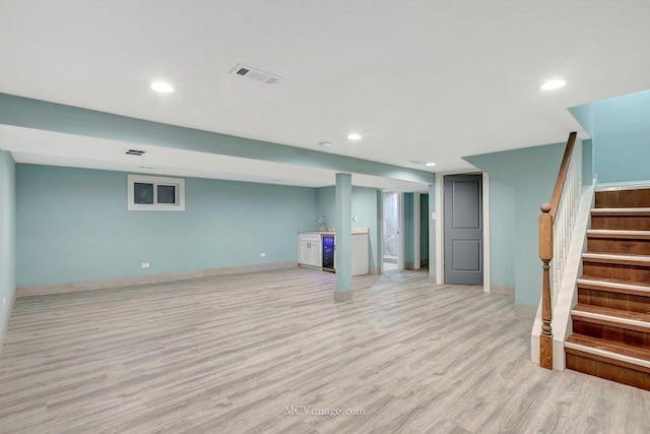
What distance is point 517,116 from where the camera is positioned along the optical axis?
316 centimetres

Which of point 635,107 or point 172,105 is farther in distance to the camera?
point 635,107

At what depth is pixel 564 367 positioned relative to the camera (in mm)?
2855

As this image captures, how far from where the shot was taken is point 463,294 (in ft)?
19.3

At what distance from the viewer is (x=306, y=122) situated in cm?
335

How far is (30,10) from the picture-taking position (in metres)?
1.54

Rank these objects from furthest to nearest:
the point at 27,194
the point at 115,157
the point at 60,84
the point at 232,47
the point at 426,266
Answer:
the point at 426,266 > the point at 27,194 > the point at 115,157 > the point at 60,84 > the point at 232,47

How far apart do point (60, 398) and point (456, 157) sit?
215 inches

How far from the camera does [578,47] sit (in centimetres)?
190

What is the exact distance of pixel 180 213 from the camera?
24.7 ft

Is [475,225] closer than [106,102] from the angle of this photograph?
No

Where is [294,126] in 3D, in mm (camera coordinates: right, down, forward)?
(-338, -987, 3490)

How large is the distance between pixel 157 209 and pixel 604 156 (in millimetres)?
8312

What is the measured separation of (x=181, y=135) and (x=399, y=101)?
2.33 metres

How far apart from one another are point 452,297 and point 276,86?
4.79 metres

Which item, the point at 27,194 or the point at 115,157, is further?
the point at 27,194

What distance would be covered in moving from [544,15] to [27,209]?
7751mm

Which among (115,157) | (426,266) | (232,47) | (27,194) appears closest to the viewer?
(232,47)

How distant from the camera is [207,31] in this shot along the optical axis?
1.73m

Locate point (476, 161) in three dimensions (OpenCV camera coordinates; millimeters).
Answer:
(2356, -867, 4961)

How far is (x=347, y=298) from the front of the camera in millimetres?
5406

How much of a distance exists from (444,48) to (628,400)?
283cm

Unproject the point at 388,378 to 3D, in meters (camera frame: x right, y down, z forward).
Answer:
(0.54, 1.38, 2.73)
